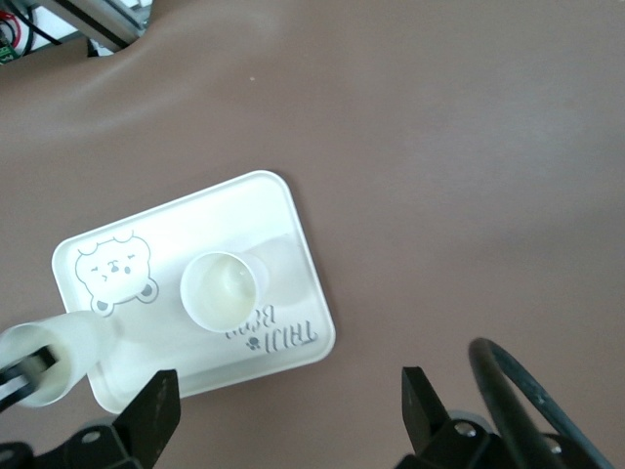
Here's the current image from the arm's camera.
If the robot turned its wrist camera as little as possible so that the tray seen at (120, 269) just slipped out of view, would it turn left or right?
Right
To bring the cup within the gripper's grasp, should the gripper travel toward the camera image's right side?
No
